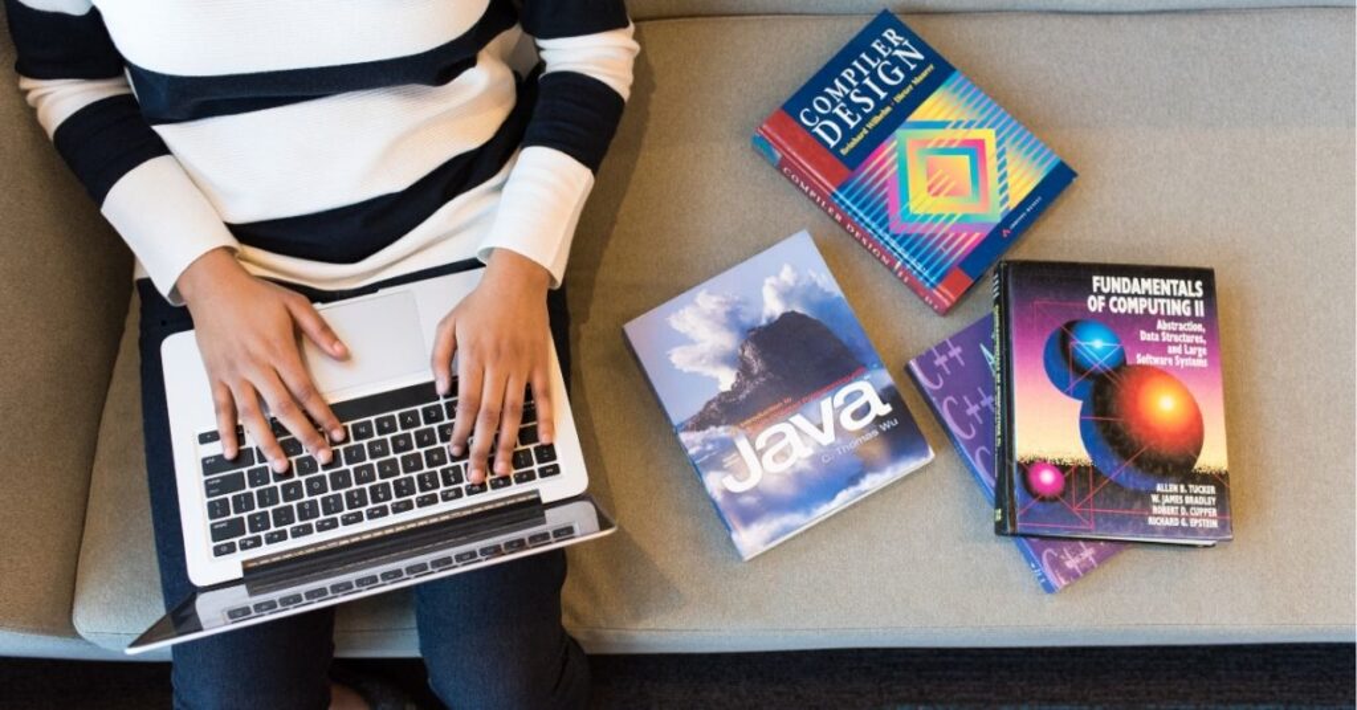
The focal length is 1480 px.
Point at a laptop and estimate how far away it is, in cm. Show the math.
Pixel: (362, 484)
Edge pixels: (183, 529), (570, 423)
Apparent size = sqrt((570 - 183)**2 + (529 - 423)**2) = 401 px
Physical size ~ 31.6 cm
Distance from the camera = focal length * physical size / apparent size = 1480 * 31.6 / 401 = 116.6 cm
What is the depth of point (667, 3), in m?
1.46
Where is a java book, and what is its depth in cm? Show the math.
Pixel: (777, 395)
Edge pixels: (712, 278), (842, 506)
Apparent size = sqrt((842 - 712)**2 + (506 - 278)**2) = 262 px
Physical size ~ 23.2 cm
Distance from the camera = focal length * physical size / apparent size = 1480 * 23.2 / 262 = 131.1 cm
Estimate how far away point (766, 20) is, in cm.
145.3
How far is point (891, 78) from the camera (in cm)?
139.3
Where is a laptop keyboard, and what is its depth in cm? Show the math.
Pixel: (355, 473)
Edge pixels: (207, 505), (534, 432)
Apparent size = sqrt((534 - 207)**2 + (505 - 432)**2) = 335 px
Physical size ~ 26.6 cm
Distance from the camera = focal length * physical size / apparent size = 1480 * 26.6 / 335 = 117.5 cm
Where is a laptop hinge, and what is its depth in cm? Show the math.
Pixel: (391, 539)
Edge pixels: (241, 578), (541, 504)
Apparent size = sqrt((541 - 241)**2 + (578 - 504)**2) = 309 px
Physical size ~ 24.0 cm
Distance from the camera = focal length * physical size / apparent size = 1480 * 24.0 / 309 = 115.0 cm
